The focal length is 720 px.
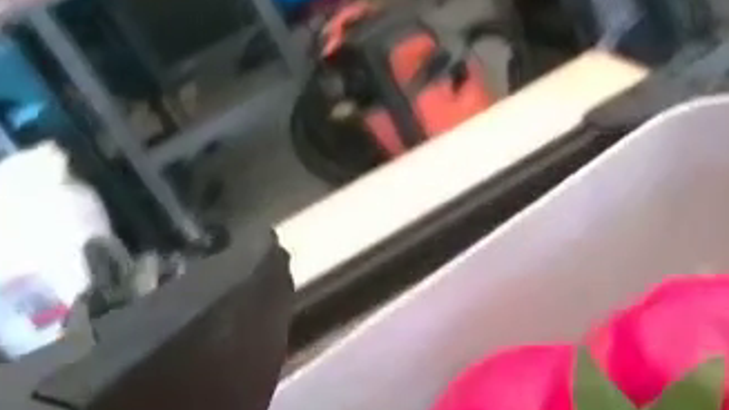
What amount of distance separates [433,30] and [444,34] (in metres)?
0.039

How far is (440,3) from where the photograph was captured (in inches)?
128.91

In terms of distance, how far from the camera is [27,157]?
211.2cm

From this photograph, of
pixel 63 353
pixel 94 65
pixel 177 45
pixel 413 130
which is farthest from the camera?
pixel 177 45

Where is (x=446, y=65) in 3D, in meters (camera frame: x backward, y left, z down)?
(-1.822, -0.213, -0.357)

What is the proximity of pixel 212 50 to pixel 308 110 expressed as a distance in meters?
1.541

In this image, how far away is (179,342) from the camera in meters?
0.078

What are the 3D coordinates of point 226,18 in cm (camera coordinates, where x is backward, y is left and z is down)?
(-329.3, 60.1, -83.1)

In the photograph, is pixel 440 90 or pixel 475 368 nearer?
pixel 475 368

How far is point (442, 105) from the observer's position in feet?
5.894

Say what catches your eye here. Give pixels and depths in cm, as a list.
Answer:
- green stem (663, 408): 11.2 cm

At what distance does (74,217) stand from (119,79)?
3.844ft

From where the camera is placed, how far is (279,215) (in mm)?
2420

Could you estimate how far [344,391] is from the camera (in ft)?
0.635

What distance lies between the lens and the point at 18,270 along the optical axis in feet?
6.471

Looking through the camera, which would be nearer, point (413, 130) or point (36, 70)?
point (413, 130)

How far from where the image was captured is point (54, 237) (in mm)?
2006

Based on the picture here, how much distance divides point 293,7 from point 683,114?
3.404 metres
